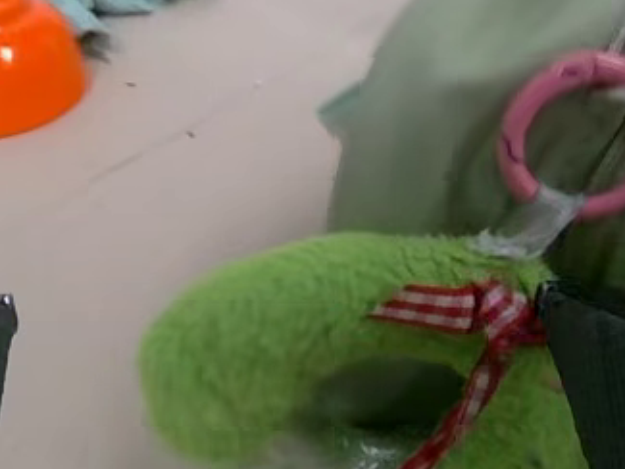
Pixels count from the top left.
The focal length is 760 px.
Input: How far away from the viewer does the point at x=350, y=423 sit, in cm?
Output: 12.2 centimeters
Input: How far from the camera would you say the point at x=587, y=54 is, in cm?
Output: 10.5 centimeters
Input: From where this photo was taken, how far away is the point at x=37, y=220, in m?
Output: 0.317 meters
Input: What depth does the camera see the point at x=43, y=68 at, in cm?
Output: 38.0 centimeters
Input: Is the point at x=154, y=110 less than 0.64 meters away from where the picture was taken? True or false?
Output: true
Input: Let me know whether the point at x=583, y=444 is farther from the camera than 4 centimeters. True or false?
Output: true
